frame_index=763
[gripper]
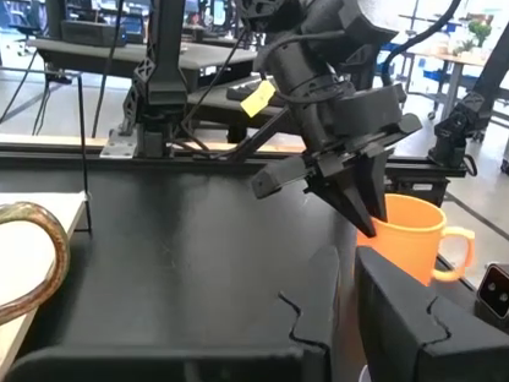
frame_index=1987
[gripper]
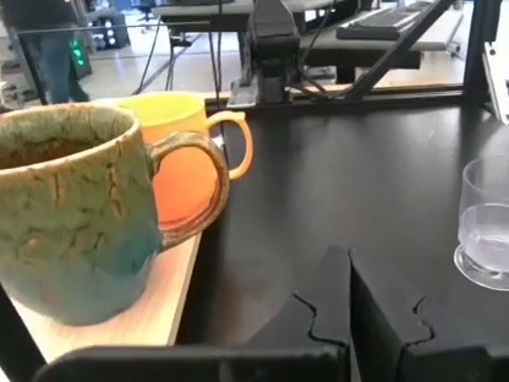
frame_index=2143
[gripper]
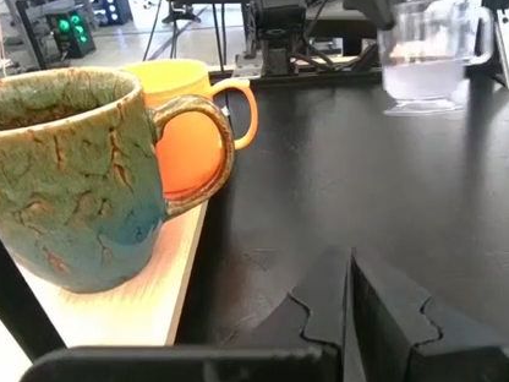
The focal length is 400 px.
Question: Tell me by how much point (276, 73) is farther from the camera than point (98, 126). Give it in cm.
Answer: By about 48.7 centimeters.

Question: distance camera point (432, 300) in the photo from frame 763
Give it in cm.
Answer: Estimated at 6.8 centimeters.

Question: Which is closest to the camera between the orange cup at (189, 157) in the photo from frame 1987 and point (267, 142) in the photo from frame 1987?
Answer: I'd say the orange cup at (189, 157) in the photo from frame 1987.

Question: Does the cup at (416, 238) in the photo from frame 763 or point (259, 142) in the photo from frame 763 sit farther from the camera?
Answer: That would be point (259, 142) in the photo from frame 763.

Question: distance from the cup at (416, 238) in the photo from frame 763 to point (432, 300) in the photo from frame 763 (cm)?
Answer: About 30.0 centimeters, straight-line.

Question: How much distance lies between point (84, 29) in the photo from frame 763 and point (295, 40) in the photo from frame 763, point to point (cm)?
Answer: About 83.6 centimeters.

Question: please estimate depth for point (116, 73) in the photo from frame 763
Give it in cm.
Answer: 98.6 centimeters or so.

